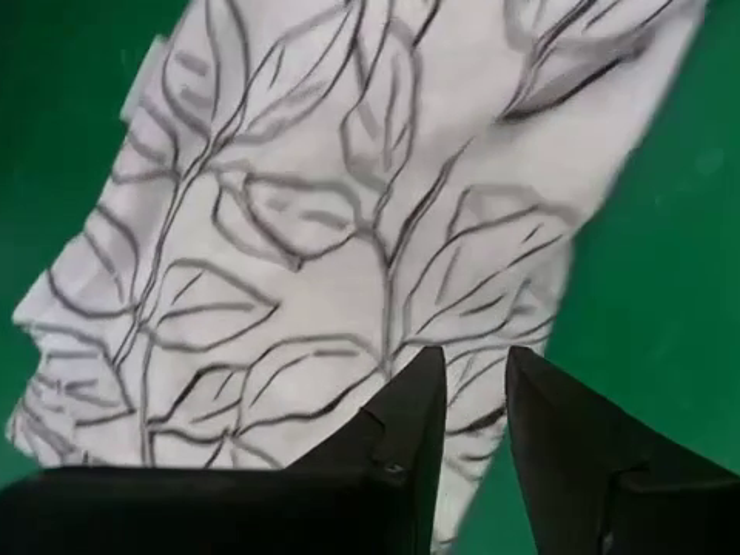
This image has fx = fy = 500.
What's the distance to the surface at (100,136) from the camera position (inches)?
7.5 inches

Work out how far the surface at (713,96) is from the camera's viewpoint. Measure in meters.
0.128 meters

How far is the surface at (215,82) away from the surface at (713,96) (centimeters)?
14.0 centimeters

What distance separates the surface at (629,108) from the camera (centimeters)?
12.8 centimeters

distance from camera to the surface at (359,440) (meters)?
0.065 meters

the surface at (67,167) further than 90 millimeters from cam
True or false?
True

